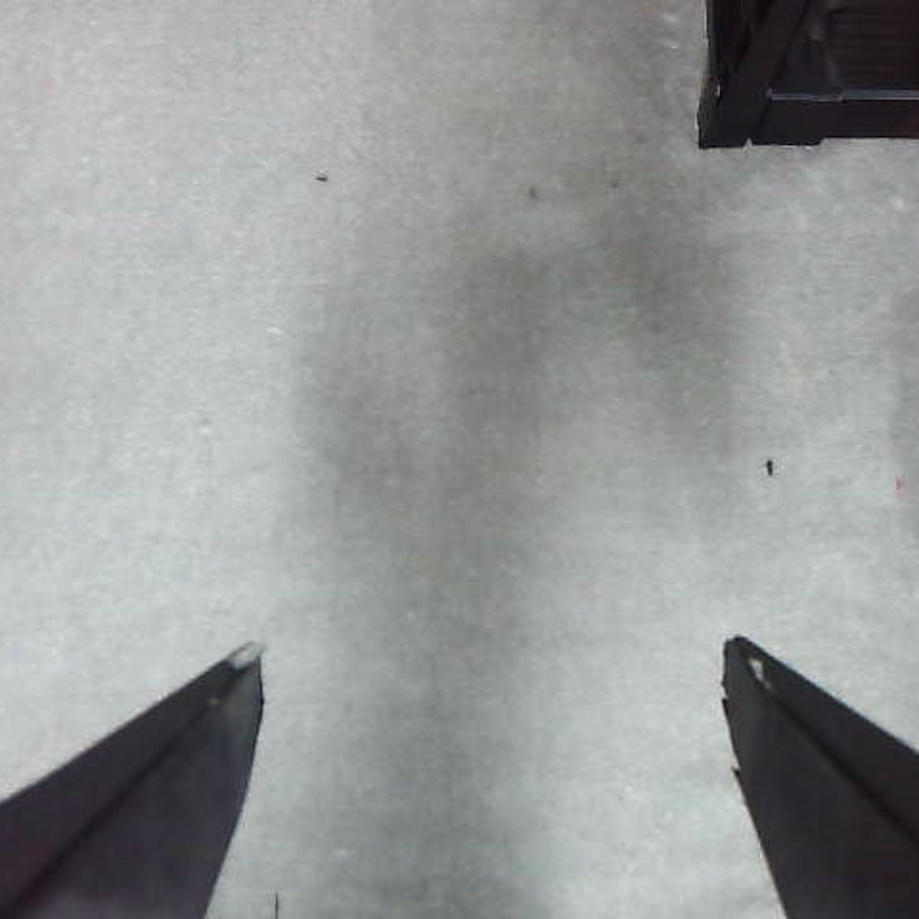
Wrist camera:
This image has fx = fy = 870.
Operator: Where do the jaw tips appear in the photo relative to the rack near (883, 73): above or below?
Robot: below
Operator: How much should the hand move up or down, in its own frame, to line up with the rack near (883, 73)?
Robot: up: 9.1 centimetres
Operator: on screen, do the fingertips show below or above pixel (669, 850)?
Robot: above
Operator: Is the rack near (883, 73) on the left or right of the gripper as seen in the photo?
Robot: right
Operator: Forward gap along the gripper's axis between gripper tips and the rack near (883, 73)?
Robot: around 23.3 centimetres
